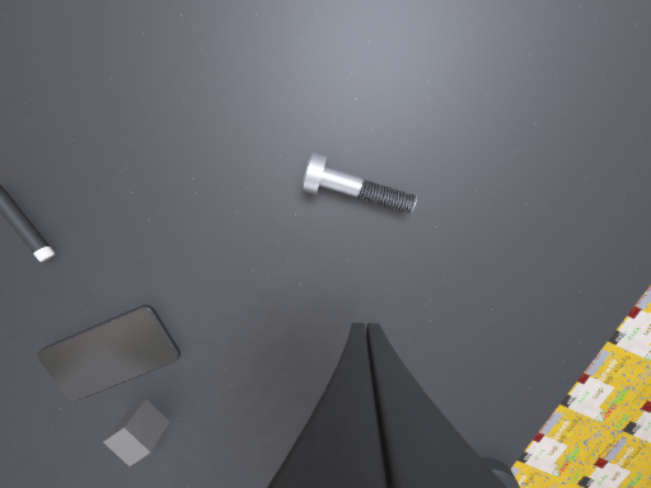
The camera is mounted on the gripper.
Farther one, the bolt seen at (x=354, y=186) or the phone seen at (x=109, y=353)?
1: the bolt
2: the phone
2: the phone
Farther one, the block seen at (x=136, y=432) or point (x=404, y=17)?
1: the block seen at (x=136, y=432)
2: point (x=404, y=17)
1: the block seen at (x=136, y=432)
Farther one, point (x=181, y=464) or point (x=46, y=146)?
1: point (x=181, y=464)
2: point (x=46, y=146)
1: point (x=181, y=464)
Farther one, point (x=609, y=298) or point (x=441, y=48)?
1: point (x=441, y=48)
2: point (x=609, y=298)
2: point (x=609, y=298)
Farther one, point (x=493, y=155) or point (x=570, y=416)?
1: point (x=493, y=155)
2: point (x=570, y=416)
2: point (x=570, y=416)
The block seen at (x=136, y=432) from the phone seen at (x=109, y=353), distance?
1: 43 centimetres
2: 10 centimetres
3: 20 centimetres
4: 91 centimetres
2: 10 centimetres
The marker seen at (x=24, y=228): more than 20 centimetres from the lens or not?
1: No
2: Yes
2: Yes
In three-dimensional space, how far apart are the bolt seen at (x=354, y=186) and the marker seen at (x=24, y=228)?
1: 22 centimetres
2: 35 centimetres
2: 35 centimetres
